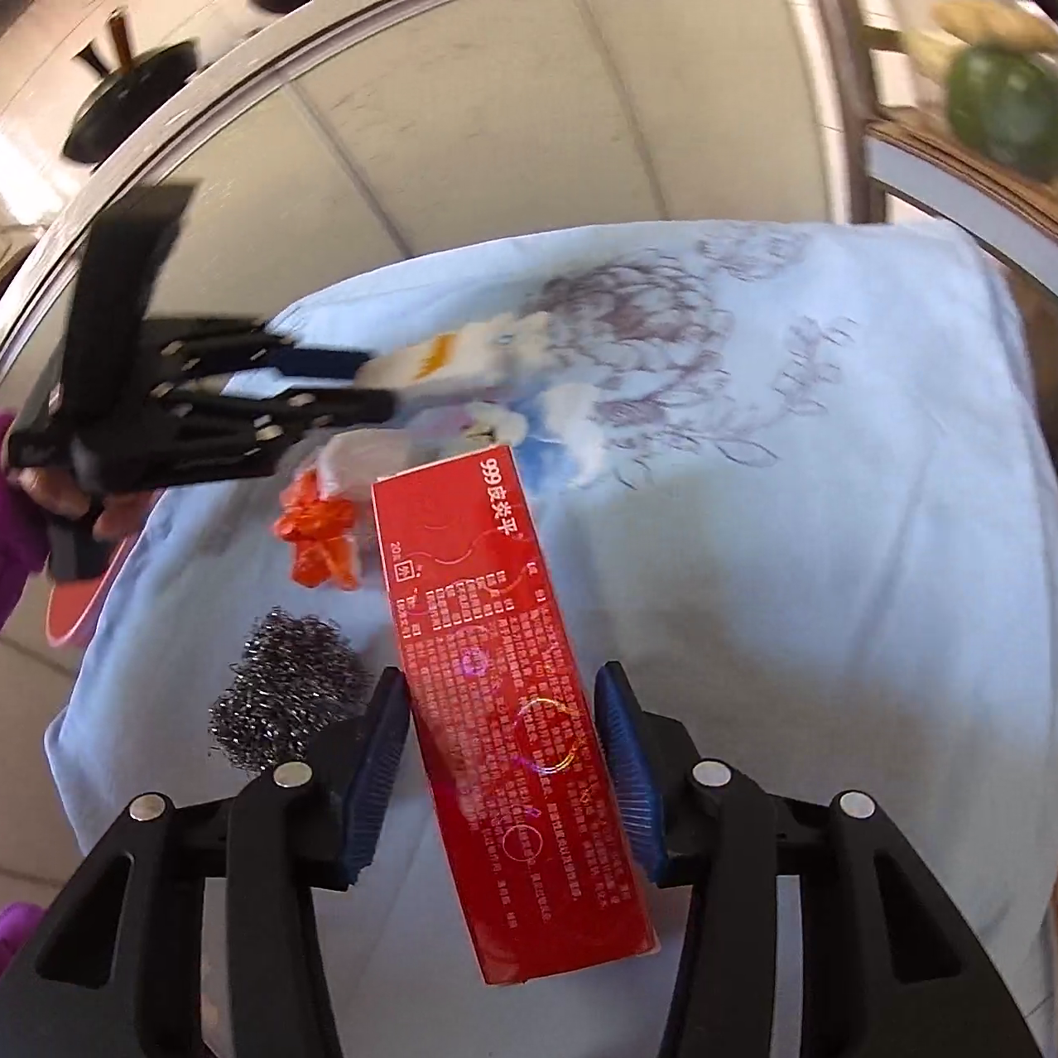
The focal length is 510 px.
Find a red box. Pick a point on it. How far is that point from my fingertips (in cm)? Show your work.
Where the fingertips would meet: at (505, 686), depth: about 12.9 cm
Red box: at (515, 767), depth: about 10.5 cm
Forward = object depth - fingertip depth = 10.5 - 12.9 = -2.4 cm
Right of the fingertips: about 0.2 cm
Down from the fingertips: about 1.3 cm
Straight-line distance = sqrt(forward^2 + right^2 + down^2) = sqrt((-2.4)^2 + 0.2^2 + 1.3^2) = 2.7 cm
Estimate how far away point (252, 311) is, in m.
0.650
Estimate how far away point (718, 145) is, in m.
0.573
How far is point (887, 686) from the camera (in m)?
0.107
